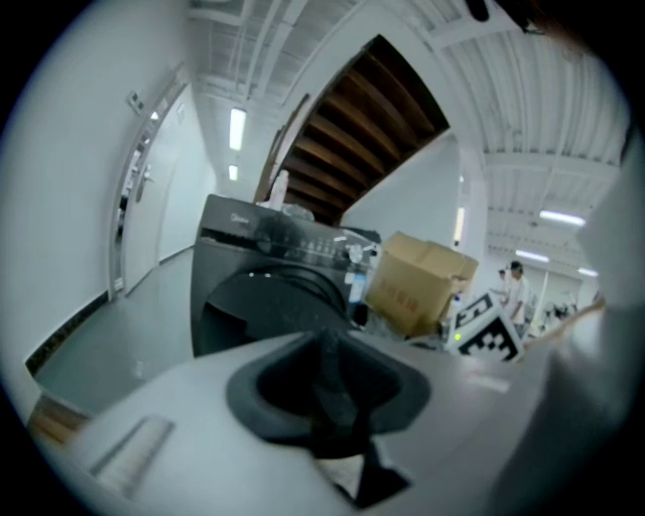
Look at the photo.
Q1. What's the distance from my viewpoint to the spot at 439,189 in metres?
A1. About 1.31 m.

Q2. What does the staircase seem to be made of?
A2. Brown wood

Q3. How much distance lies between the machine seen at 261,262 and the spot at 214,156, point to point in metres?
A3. That's roughly 3.89 m.

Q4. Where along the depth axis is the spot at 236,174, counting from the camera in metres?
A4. Its depth is about 3.43 m.

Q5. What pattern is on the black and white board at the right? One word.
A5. Checkered

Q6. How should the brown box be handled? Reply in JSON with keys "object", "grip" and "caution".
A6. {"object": "brown box", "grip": "hold it gently by opposite sides", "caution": "avoid crushing it or knocking nearby items"}

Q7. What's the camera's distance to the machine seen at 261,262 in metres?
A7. The machine seen at 261,262 sits about 0.39 m away.

